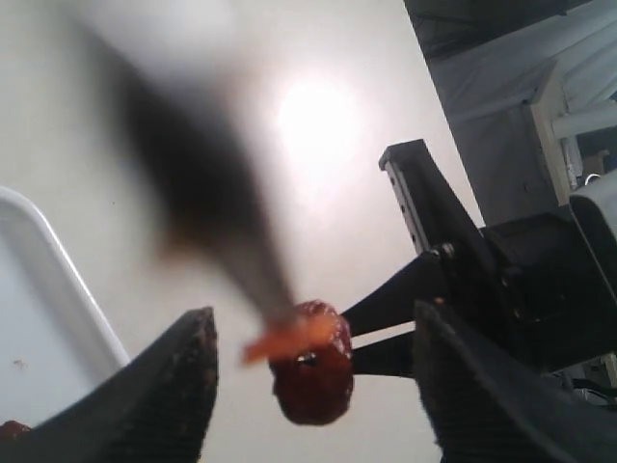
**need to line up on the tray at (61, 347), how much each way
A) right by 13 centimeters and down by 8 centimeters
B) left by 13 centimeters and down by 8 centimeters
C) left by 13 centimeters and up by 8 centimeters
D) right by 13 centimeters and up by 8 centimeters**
B)

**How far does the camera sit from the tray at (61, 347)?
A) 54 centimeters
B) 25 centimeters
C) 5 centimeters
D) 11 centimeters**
B)

